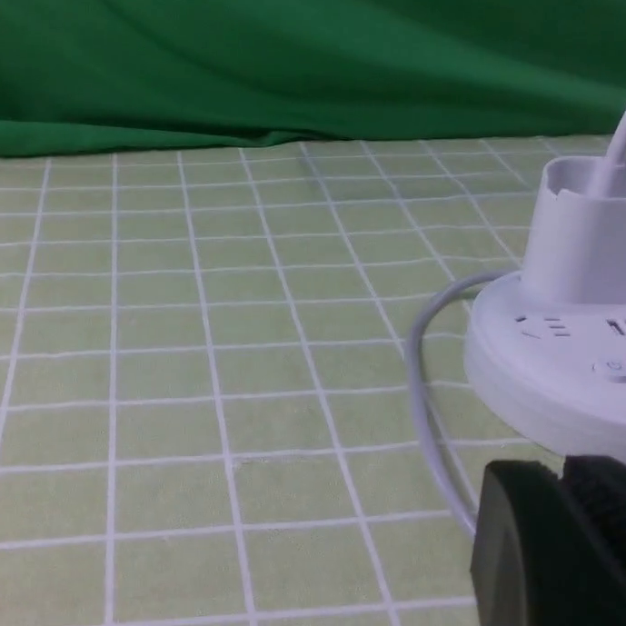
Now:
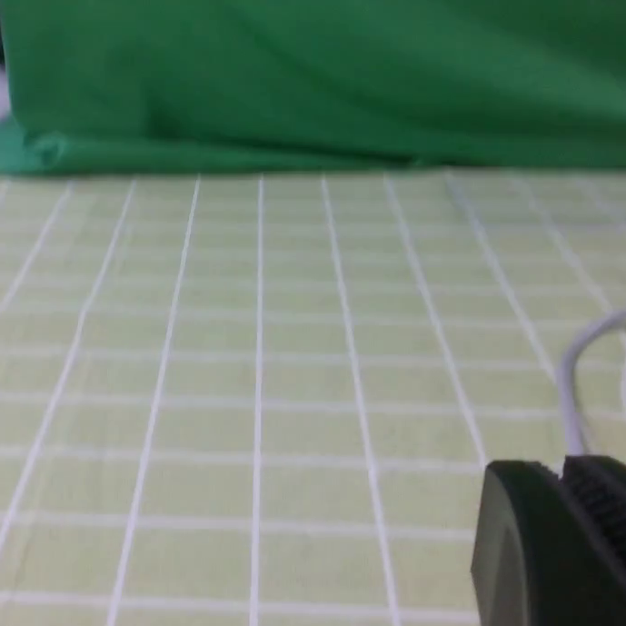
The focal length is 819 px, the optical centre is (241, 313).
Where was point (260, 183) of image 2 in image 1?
[114, 163]
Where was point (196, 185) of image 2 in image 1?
[46, 168]
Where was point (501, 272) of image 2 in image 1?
[354, 246]
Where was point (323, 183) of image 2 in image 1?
[179, 161]
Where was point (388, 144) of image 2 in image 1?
[242, 117]
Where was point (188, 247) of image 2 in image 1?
[37, 236]
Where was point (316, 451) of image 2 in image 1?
[172, 450]
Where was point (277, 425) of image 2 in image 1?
[132, 425]
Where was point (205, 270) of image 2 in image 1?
[56, 260]
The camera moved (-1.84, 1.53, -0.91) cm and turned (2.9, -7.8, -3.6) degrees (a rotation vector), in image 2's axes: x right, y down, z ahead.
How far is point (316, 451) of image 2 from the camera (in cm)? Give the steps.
Same point in image 1: (172, 450)
Lens distortion: small
Without the rotation = (172, 450) rotated by (-2.9, 7.8, 3.6) degrees = (274, 491)
Shift in x = 274 - 316 = -42 px
Pixels from centre = 274 - 241 = 33 px
Depth = (focal length * move right - pixels from centre * move ahead) / shift = (819 * (-1.84) - 33 * (-0.91)) / (-42) = (-1506.96 - (-30.03)) / (-42) = -1476.93 / (-42) = 35.2 cm
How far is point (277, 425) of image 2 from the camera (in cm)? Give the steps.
Same point in image 1: (132, 425)
Lens distortion: small
Without the rotation = (132, 425) rotated by (-2.9, 7.8, 3.6) degrees = (236, 463)
Shift in x = 236 - 277 = -41 px
Pixels from centre = 236 - 241 = -5 px
Depth = (focal length * move right - pixels from centre * move ahead) / shift = (819 * (-1.84) - (-5) * (-0.91)) / (-41) = (-1506.96 - 4.55) / (-41) = -1511.51 / (-41) = 36.9 cm
